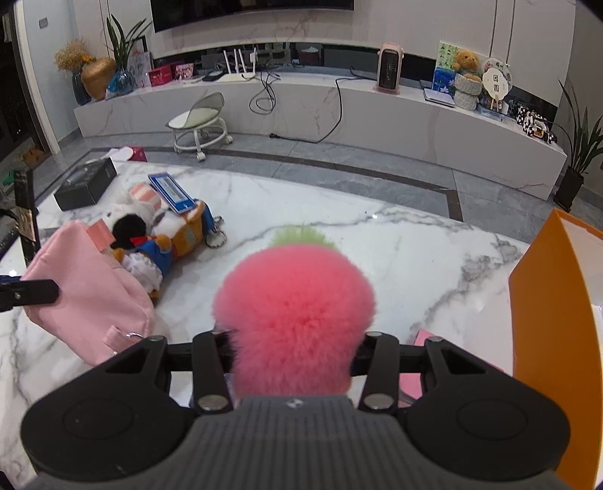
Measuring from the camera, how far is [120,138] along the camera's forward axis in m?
1.680

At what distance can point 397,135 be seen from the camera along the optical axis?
1.200 metres

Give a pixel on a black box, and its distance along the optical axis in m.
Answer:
[87,183], 0.389 m

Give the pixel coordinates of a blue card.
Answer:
(172,192)

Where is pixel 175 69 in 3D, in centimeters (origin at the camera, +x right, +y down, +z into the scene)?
(-82.4, -125.5, 149.2)

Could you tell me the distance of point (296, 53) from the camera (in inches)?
50.58

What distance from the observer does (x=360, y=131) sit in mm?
1249

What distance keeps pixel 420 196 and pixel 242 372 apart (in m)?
1.133

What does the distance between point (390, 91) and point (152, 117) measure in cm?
145.7

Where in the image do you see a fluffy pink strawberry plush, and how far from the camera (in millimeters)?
(294,298), 90 millimeters

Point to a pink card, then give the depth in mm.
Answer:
(411, 384), 196 mm

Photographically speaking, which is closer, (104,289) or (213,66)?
(104,289)

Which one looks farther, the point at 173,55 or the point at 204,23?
the point at 173,55

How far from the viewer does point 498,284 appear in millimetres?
284

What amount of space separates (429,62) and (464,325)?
4.735ft

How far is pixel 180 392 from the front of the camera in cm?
21.8

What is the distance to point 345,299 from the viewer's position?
3.58 inches

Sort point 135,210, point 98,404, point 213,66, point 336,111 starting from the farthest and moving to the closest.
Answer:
point 213,66 → point 336,111 → point 135,210 → point 98,404

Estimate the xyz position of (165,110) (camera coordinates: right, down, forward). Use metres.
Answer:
(-0.819, -0.899, 1.474)

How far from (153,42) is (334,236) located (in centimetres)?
204.4

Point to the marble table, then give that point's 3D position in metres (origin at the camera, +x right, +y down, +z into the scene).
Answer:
(377, 264), at (0.091, 0.011, 0.312)

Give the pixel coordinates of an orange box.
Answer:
[558,320]

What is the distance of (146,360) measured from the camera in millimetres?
71
